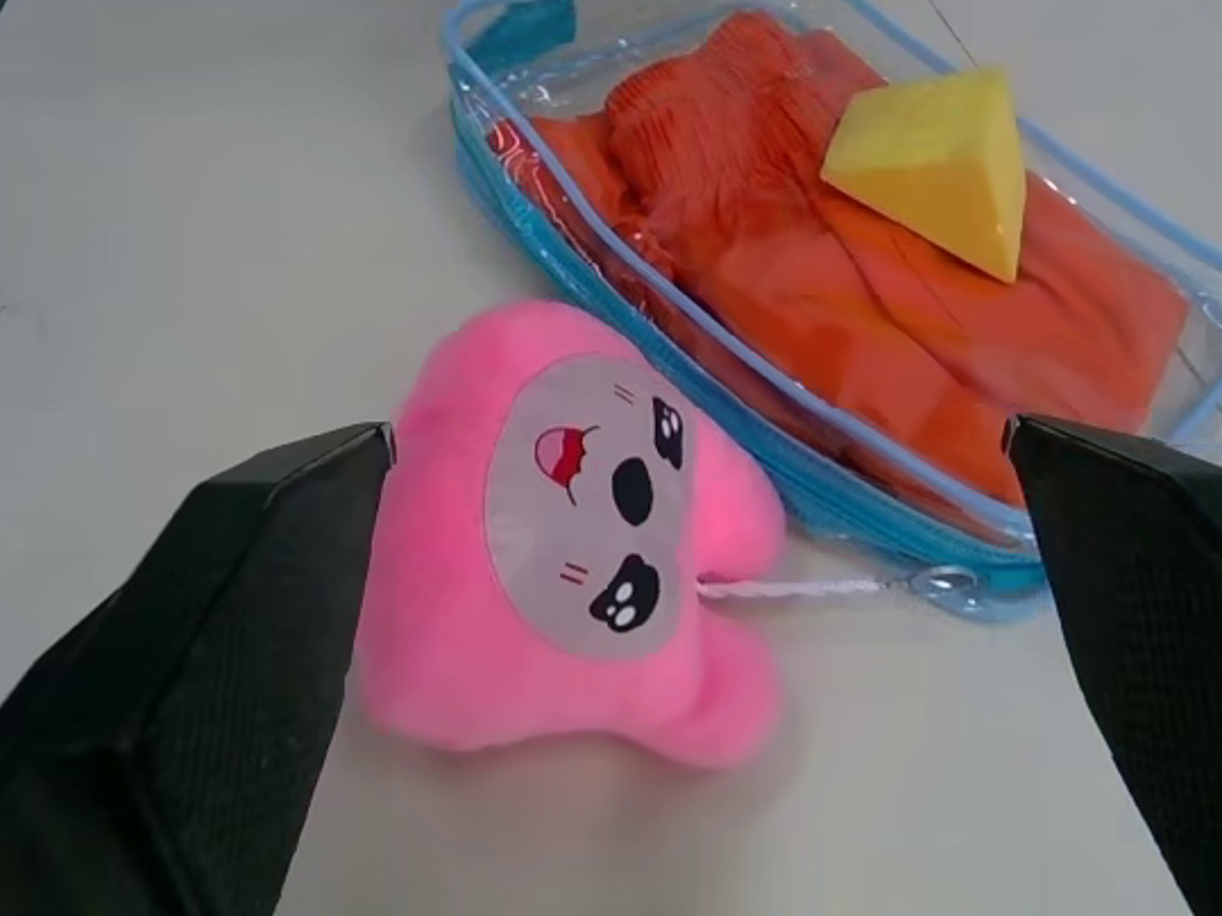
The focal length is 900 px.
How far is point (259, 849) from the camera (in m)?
0.068
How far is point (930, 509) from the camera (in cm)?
21.6
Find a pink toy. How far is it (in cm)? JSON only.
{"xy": [586, 538], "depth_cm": 16.2}
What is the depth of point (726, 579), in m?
0.205
